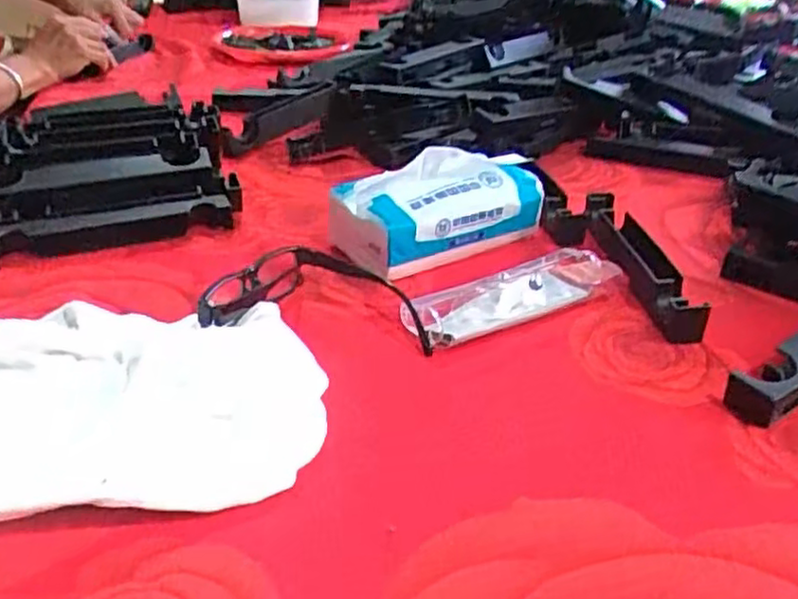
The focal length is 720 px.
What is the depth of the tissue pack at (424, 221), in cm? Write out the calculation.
Opposite edges: (331, 243), (537, 175)
True span ≈ 17.8 cm
Span in pixels = √((537 - 331)² + (243 - 175)²) = 217 px
Depth = focal length × true span / span in pixels = 720 × 17.8 / 217 = 59.1 cm
